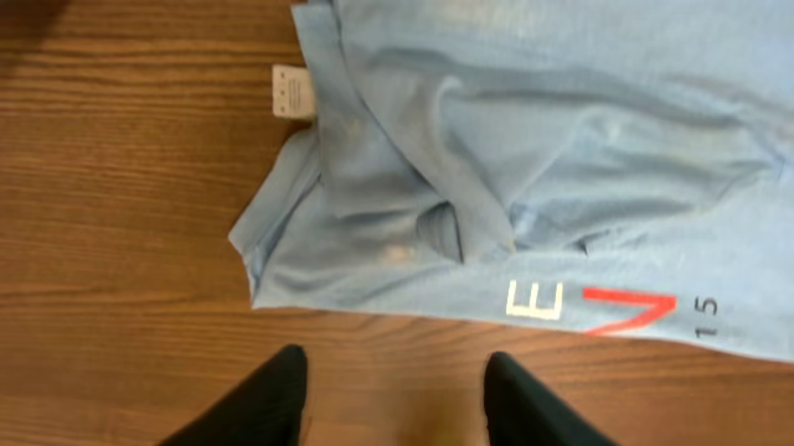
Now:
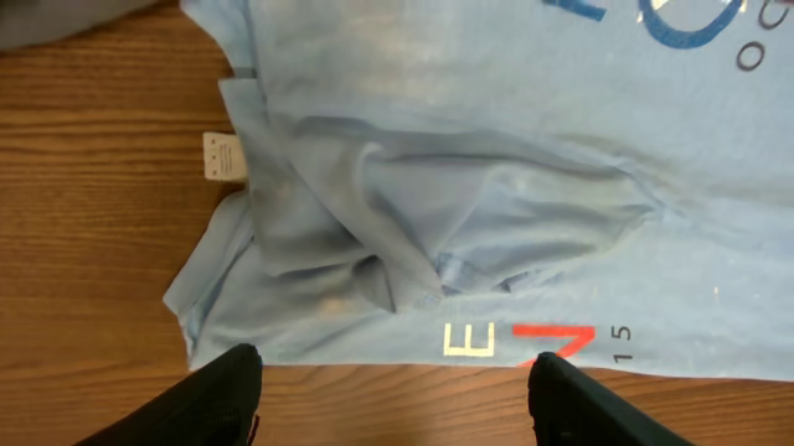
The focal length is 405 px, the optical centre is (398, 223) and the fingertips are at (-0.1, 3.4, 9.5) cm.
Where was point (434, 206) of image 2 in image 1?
[513, 151]
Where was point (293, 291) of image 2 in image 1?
[356, 236]
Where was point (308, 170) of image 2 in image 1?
[380, 106]
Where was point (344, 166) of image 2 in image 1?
[420, 103]
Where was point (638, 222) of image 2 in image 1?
[748, 181]
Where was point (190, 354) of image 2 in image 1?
[253, 293]
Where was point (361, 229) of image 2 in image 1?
[434, 173]
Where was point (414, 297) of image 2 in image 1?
[483, 250]
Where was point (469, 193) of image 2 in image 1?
[554, 138]
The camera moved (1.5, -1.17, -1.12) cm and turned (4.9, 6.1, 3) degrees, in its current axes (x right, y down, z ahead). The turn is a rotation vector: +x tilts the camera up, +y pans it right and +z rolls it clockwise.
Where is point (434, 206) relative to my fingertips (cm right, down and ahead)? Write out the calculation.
In image 1: (513, 151)
Lens distortion: small
Without the rotation = (513, 151) rotated by (-4.9, -6.1, -3) degrees = (464, 183)
Parallax in x = 464 − 434 = 30 px
Pixels from centre = 464 − 398 = 66 px
Depth = (focal length × move right − pixels from centre × move ahead) / parallax = (405 × 1.5 − 66 × (-1.12)) / 30 = (607.5 − (-73.92)) / 30 = 681.42 / 30 = 22.7 cm
Right of the camera = (x − centre x) × depth / focal length = (434 − 398) × 22.7 / 405 = 2.0 cm
Down from the camera = (y − centre y) × depth / focal length = (206 − 223) × 22.7 / 405 = -1.0 cm
From the fingertips = (right, down, depth) − fingertips = (2.0, -1.0, 22.7) − (-0.1, 3.4, 9.5) = (2.1, -4.4, 13.2) cm
Between the fingers? no
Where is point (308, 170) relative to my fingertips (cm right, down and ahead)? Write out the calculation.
In image 1: (380, 106)
Lens distortion: small
Without the rotation = (380, 106) rotated by (-4.9, -6.1, -3) degrees = (332, 144)
Parallax in y = 144 − 170 = -26 px
Pixels from centre = 144 − 223 = -79 px
Depth = (focal length × move down − pixels from centre × move ahead) / parallax = (405 × (-1.17) − (-79) × (-1.12)) / (-26) = (-473.85 − 88.48) / (-26) = -562.33 / (-26) = 21.6 cm
Right of the camera = (x − centre x) × depth / focal length = (308 − 398) × 21.6 / 405 = -4.8 cm
Down from the camera = (y − centre y) × depth / focal length = (170 − 223) × 21.6 / 405 = -2.8 cm
From the fingertips = (right, down, depth) − fingertips = (-4.8, -2.8, 21.6) − (-0.1, 3.4, 9.5) = (-4.7, -6.2, 12.1) cm
Between the fingers? no
